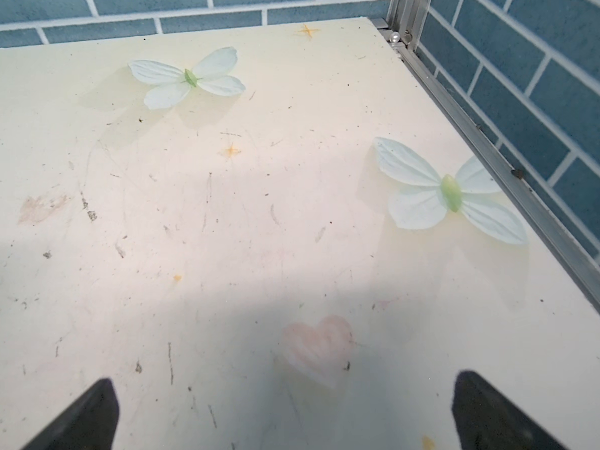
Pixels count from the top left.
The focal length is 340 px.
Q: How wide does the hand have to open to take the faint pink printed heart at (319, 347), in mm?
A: Just about 35 mm.
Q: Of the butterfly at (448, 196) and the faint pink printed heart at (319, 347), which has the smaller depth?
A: Closer: the faint pink printed heart
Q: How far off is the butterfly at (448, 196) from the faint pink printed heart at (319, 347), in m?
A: Somewhere around 0.138 m.
